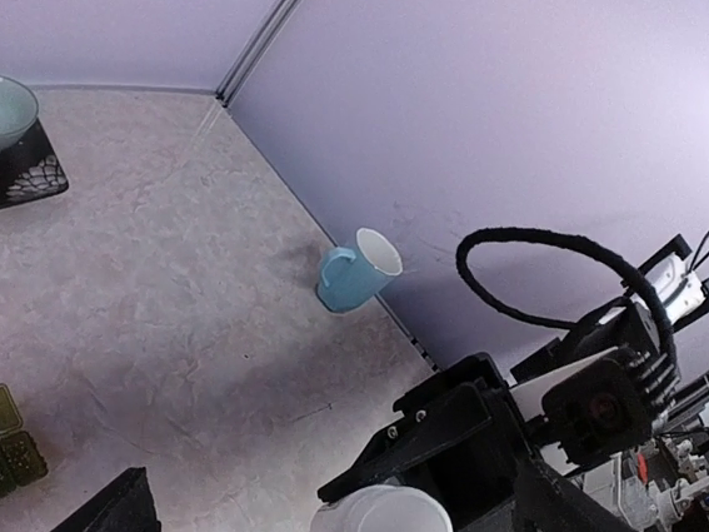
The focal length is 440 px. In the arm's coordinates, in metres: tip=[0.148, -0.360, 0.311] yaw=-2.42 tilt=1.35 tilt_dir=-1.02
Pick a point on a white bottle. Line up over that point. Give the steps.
White bottle: at (387, 530)
Spot straight below the gripper: below the image
Offset right in the image ≈ 0.029 m
Offset up in the image ≈ -0.003 m
Image right, in the arm's axes = (cos(yaw), sin(yaw)) = (cos(-2.42), sin(-2.42)) = (-0.751, -0.661)
Image up, in the arm's axes = (-sin(yaw), cos(yaw)) = (0.661, -0.751)
Move = offset right × image right + offset up × image up = 0.029 × (-0.751, -0.661) + (-0.003) × (0.661, -0.751) = (-0.024, -0.017) m
Target = tip + move = (0.148, -0.360) + (-0.024, -0.017) = (0.124, -0.377) m
Length of the move = √((-0.024)² + (-0.017)²) = 0.029 m
Lined up to begin with (within 0.02 m)? 0.029 ≥ 0.02, so no
